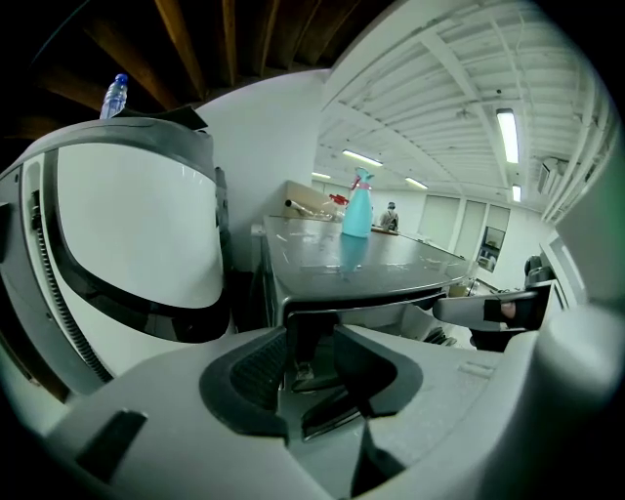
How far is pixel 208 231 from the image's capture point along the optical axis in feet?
0.969

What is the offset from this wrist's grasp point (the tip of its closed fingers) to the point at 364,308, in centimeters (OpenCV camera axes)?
(3.9, -0.1, 1.4)

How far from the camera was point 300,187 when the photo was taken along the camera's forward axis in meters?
1.431

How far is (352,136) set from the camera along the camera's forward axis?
8.981ft

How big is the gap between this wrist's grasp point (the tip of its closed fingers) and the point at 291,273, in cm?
4.8

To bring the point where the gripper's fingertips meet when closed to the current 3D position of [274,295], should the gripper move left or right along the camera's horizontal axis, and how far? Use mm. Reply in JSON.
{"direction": "left", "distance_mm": 39}

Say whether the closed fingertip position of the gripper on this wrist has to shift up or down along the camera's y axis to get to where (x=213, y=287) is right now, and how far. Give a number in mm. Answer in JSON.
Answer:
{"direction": "down", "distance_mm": 36}

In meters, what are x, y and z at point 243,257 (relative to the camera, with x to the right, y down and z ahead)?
(-0.728, 0.073, 1.482)

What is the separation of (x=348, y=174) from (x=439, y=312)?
5.755 m

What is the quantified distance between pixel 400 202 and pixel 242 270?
232.09 inches

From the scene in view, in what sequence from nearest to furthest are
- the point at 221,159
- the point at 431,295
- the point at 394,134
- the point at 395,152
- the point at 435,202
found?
the point at 431,295
the point at 221,159
the point at 394,134
the point at 395,152
the point at 435,202

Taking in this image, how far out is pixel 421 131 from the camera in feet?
6.004

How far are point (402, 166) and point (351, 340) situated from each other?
495.9 centimetres

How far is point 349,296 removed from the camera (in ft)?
0.406

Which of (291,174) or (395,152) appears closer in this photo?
(291,174)

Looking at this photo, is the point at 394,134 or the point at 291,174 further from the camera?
the point at 394,134

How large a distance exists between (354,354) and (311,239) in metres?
0.200

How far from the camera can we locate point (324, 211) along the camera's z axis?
0.985 m

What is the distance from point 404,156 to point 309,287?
14.262 feet

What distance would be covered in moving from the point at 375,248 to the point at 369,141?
369.2cm

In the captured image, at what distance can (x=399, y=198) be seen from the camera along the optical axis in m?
5.096

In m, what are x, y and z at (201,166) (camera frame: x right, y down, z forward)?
(-0.234, -0.179, 0.245)

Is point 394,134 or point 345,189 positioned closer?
point 394,134

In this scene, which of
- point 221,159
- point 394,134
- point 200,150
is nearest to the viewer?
point 200,150

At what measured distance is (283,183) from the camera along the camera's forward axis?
1.422 metres

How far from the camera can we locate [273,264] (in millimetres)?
144

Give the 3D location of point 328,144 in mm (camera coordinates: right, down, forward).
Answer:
(427, -2791, 3358)
